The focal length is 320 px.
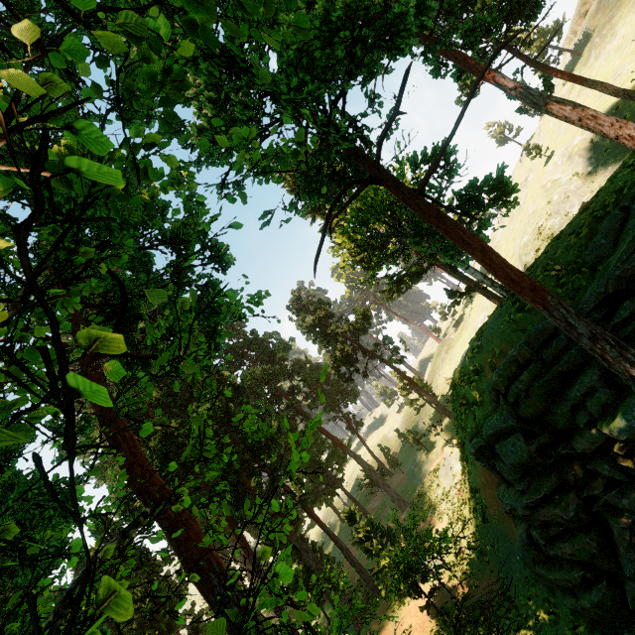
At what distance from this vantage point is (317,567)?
24.1 meters

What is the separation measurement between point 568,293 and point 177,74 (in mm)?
14247

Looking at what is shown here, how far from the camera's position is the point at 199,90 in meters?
8.16

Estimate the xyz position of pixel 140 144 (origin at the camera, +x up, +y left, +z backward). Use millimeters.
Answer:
(2128, 2177, -3902)

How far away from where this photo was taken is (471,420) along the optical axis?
16.0 m

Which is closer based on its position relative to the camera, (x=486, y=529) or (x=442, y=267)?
(x=486, y=529)

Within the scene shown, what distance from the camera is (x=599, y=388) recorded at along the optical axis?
344 inches

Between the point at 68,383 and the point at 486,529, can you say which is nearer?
the point at 68,383

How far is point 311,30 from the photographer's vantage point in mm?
7328

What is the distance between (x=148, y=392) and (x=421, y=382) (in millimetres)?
40049

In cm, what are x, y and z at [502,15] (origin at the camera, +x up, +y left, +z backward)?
(2186, -1339, -2297)

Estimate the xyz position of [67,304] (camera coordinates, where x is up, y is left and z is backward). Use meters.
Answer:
(0.19, 3.52, -4.48)

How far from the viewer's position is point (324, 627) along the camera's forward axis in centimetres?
2823

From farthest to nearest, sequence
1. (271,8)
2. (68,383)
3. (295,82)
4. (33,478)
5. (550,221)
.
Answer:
(550,221), (33,478), (295,82), (271,8), (68,383)

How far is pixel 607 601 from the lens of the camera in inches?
350

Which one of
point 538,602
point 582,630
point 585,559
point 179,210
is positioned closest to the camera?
point 179,210

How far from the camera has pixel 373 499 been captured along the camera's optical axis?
47.8 meters

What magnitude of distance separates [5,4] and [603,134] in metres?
26.5

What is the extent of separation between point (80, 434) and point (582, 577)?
16.7 metres

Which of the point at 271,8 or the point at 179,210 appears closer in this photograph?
the point at 271,8

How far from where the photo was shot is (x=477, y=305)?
5134 centimetres

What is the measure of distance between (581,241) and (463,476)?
14.9m

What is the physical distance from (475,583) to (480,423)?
906 cm
